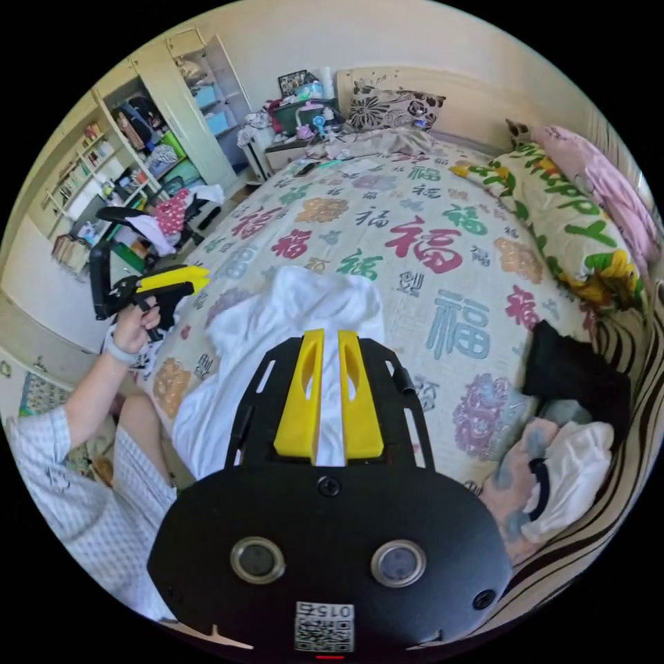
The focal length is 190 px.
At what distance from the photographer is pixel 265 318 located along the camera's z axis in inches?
18.76

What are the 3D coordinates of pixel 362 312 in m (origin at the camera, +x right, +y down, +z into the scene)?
(0.071, -0.050, 0.419)

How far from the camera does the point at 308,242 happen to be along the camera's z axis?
565 millimetres

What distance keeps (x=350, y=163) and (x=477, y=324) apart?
1.019 metres

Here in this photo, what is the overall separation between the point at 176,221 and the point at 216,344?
0.981 meters

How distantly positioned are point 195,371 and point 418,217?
0.827 meters

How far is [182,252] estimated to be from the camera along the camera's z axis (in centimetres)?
174.7

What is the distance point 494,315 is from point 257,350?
22.54 inches

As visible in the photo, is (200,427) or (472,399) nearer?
(472,399)

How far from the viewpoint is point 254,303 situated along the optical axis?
507 millimetres

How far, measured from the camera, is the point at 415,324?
1.280ft

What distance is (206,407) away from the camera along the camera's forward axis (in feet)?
1.384

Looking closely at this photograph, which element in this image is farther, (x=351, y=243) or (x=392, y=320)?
(x=351, y=243)

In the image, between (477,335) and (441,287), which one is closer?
(477,335)

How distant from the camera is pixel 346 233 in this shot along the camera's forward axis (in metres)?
0.545

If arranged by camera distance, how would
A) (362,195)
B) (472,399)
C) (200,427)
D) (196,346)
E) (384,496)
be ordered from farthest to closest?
(362,195), (196,346), (200,427), (472,399), (384,496)

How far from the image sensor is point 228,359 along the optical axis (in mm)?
456

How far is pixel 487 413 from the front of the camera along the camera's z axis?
29.0 cm

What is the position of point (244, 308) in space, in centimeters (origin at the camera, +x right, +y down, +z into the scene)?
(-23.7, -7.7, 50.8)

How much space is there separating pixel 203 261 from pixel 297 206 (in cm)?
44.7

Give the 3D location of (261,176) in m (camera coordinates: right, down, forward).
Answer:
(-0.728, -1.711, 1.597)

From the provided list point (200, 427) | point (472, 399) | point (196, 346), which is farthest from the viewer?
point (196, 346)

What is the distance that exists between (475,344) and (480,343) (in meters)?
0.013
